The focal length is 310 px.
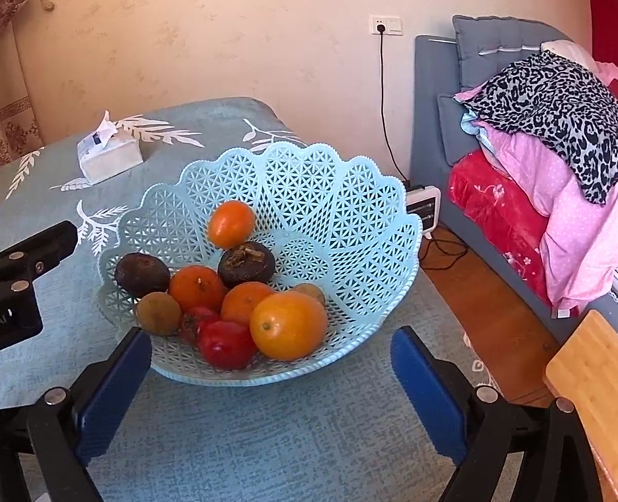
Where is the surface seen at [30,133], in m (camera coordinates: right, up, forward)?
(-1.051, 0.458, 0.784)

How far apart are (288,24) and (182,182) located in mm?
1122

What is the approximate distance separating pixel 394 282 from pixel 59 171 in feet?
1.873

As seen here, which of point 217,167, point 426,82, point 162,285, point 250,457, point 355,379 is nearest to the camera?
point 250,457

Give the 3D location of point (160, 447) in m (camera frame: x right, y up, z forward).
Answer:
(-0.077, -0.109, 0.133)

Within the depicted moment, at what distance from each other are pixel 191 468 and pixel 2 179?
703 millimetres

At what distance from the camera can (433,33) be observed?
1190 millimetres

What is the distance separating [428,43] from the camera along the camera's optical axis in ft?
3.774

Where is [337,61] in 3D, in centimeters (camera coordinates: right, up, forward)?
(14.3, 80.5, 116.4)

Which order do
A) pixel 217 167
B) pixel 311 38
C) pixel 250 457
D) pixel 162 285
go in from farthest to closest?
pixel 311 38, pixel 217 167, pixel 162 285, pixel 250 457

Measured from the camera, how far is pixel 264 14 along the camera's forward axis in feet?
3.109

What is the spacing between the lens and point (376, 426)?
0.456 ft

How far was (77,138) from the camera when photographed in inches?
19.16

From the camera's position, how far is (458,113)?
1.183 m

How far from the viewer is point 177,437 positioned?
0.139 m

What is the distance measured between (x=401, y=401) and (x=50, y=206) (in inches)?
18.78

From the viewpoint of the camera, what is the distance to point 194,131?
1.604 feet

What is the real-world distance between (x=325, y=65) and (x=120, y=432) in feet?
4.489

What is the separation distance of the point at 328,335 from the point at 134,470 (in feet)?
0.448

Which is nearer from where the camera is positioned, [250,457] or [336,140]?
[250,457]

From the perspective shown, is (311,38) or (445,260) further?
(445,260)

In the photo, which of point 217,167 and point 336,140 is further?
point 336,140

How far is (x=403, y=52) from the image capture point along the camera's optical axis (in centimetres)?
122.0
